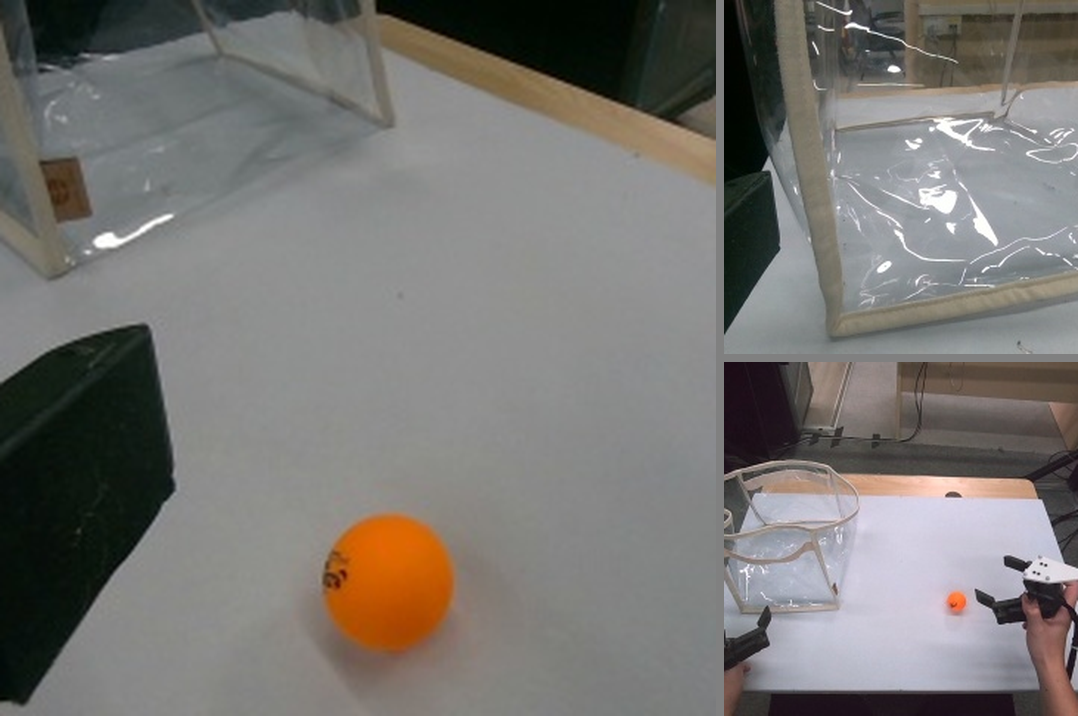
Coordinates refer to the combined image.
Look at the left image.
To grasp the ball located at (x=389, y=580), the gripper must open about 3.9 centimeters.
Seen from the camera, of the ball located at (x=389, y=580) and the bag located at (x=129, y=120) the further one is the bag.
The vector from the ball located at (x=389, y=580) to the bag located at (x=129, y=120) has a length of 41.0 centimeters.
